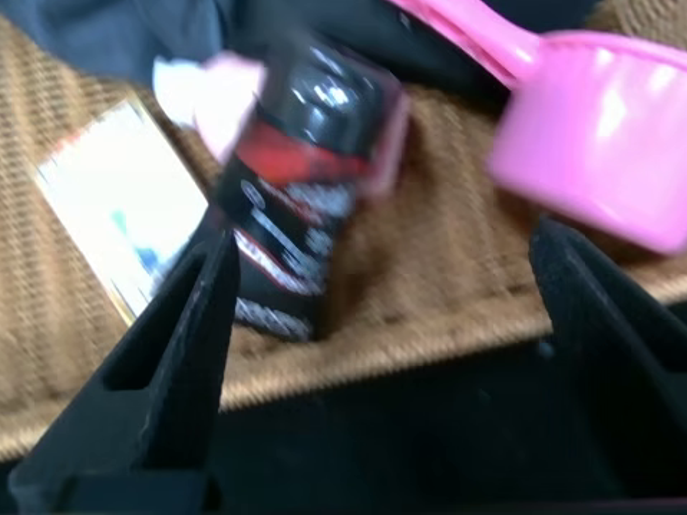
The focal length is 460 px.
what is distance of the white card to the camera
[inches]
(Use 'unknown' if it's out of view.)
The camera sees the white card at a depth of 8.3 inches.
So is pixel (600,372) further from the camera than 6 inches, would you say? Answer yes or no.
no
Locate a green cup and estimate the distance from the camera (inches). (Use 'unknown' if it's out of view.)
unknown
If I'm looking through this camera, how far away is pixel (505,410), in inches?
The picture puts pixel (505,410) at a depth of 9.0 inches.
